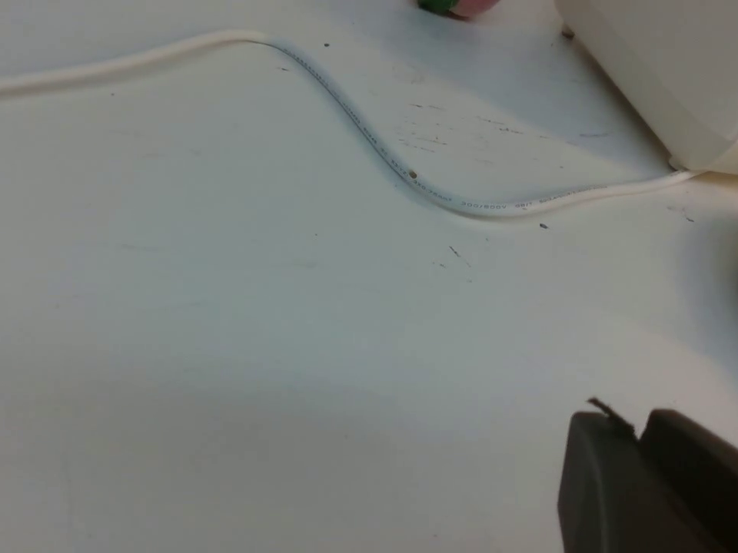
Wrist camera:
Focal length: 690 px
(1) Find the distance between the spot at 496,277 and the camera. No need to be exact.
Solution: About 29 cm.
(2) How far away does the spot at 658,22 sit from the point where this was shot? No need to be exact.
Solution: About 41 cm.
(3) Identify whichever of the spot at 158,339 and the spot at 44,40 lies farther from the camera.
Solution: The spot at 44,40.
